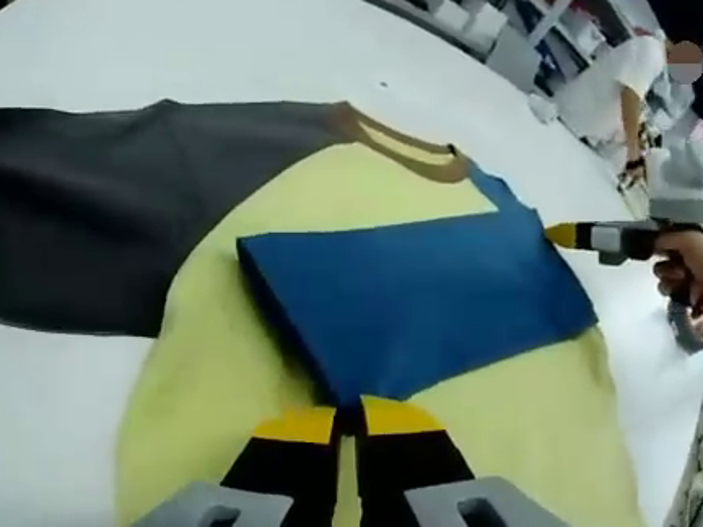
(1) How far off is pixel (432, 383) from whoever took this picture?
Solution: The depth of pixel (432, 383) is 15.3 cm.
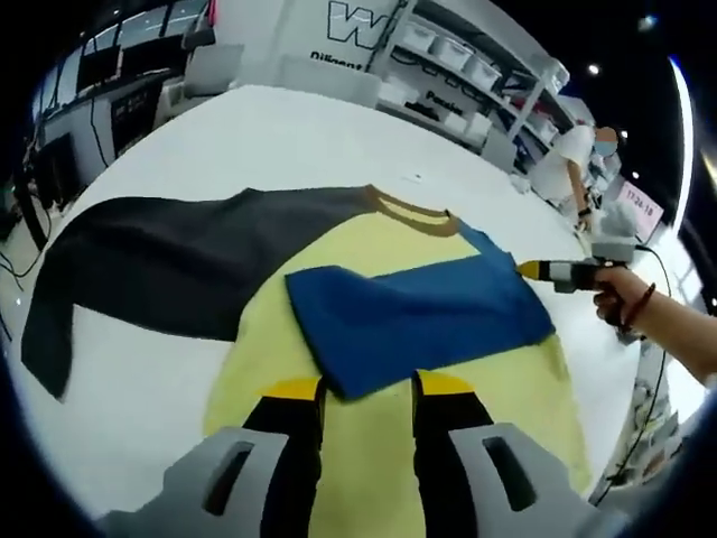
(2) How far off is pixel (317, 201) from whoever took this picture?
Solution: The depth of pixel (317, 201) is 23.2 cm.
